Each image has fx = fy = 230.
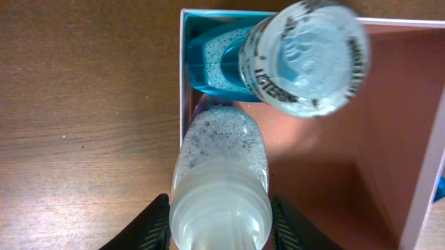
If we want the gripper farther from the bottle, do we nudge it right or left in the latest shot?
left

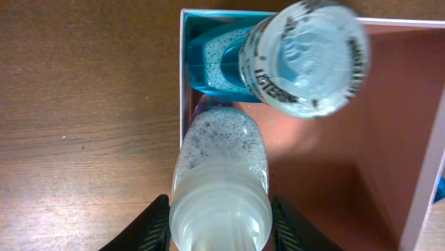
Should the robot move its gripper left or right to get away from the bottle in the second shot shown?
left

